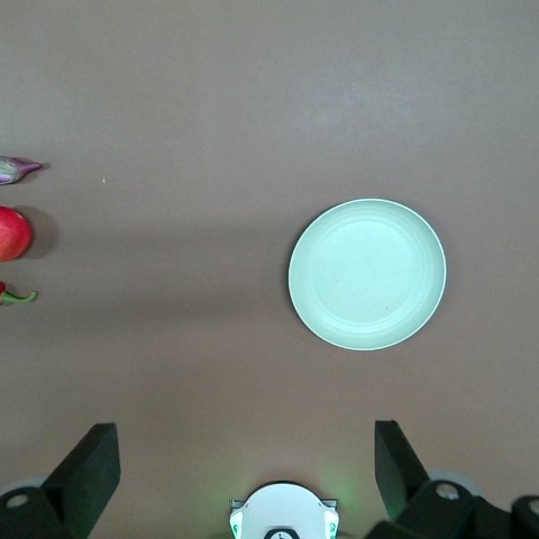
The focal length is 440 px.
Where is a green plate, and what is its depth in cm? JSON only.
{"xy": [366, 274], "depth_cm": 64.0}
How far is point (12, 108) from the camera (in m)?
0.601
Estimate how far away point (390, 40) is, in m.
0.565
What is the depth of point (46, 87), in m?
0.593
